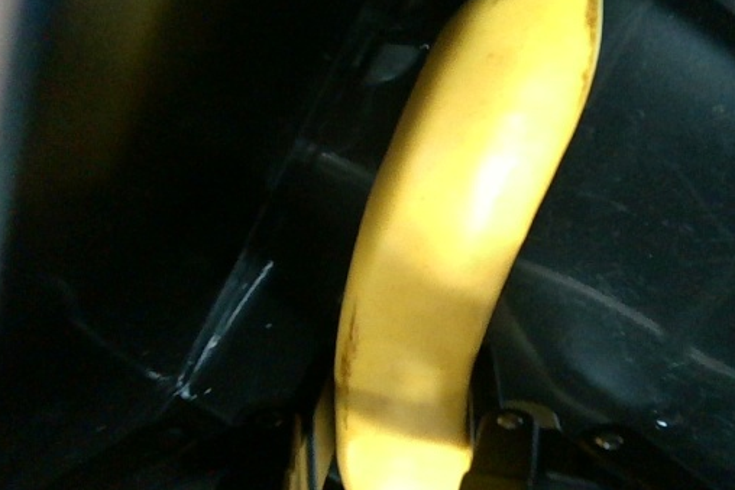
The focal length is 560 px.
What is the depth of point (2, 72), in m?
0.094
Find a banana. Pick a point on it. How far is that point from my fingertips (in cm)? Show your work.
Where the fingertips would meet: at (403, 397), depth ≈ 16.4 cm
Banana: at (494, 110), depth ≈ 10.9 cm
Forward = object depth - fingertip depth = 10.9 - 16.4 = -5.5 cm
Right of the fingertips ≈ 2.1 cm
Down from the fingertips ≈ -7.7 cm
Total distance = √(forward² + right² + down²) = √((-5.5)² + 2.1² + (-7.7)²) = 9.7 cm
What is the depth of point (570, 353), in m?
0.179
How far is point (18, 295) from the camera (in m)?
0.125
